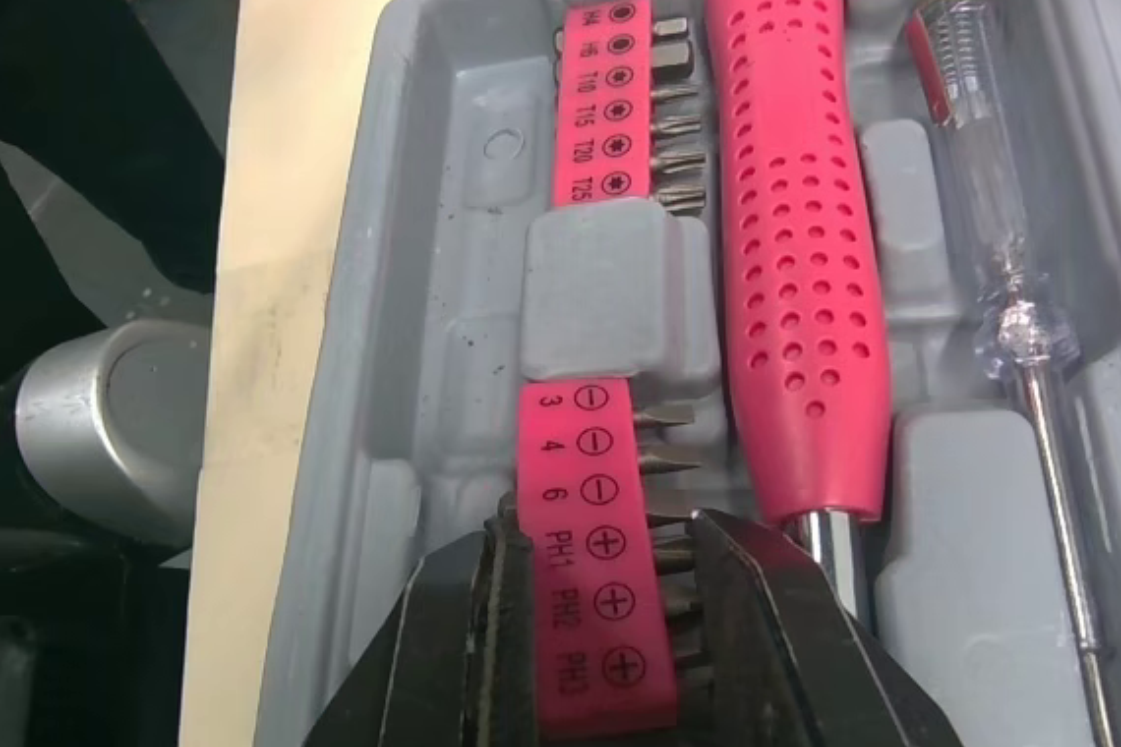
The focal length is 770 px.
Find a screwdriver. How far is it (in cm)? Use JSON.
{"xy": [807, 331], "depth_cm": 10.6}
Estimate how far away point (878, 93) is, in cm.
13.3
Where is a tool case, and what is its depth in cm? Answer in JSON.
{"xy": [443, 280], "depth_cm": 13.8}
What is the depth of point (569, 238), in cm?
11.9
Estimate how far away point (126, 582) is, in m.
0.275
